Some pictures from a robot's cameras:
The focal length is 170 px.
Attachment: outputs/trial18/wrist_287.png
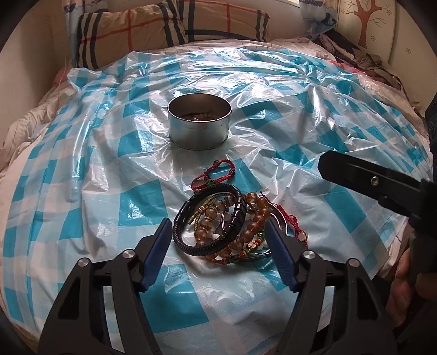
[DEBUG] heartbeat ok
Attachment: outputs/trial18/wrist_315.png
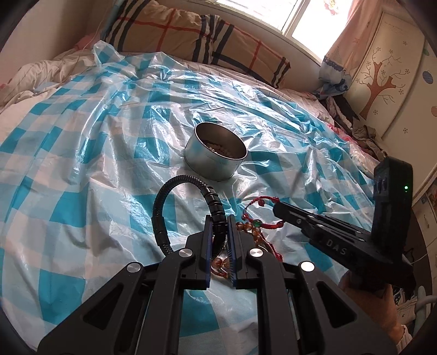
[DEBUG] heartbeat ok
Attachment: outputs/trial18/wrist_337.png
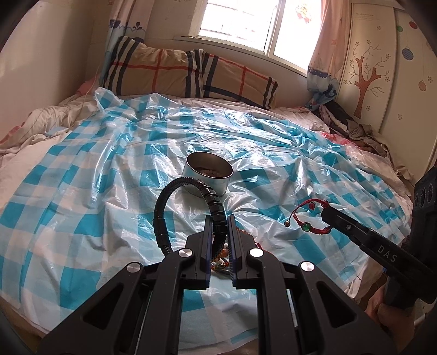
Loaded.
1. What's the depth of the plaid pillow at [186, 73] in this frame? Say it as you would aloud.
Eighty-six centimetres.
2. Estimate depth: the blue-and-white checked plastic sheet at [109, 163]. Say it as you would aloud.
Thirty-two centimetres.
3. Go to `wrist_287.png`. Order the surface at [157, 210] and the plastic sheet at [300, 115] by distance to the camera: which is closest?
The surface at [157, 210].
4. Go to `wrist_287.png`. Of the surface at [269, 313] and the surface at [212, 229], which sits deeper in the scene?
The surface at [212, 229].
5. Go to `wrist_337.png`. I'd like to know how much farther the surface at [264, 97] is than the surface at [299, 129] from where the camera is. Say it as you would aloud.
Thirty-two centimetres.
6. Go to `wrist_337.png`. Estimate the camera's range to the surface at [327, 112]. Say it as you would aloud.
One hundred seventeen centimetres.
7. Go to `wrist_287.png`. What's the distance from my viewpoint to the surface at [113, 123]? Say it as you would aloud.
Twenty-seven centimetres.
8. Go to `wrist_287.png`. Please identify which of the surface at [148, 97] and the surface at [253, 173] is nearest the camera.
The surface at [253, 173].
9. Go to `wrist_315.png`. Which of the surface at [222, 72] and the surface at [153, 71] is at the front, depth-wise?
The surface at [153, 71].
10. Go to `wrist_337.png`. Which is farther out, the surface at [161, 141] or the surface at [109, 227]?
The surface at [161, 141].
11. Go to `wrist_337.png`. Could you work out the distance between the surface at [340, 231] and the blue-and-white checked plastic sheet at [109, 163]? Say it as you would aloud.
Forty-two centimetres.
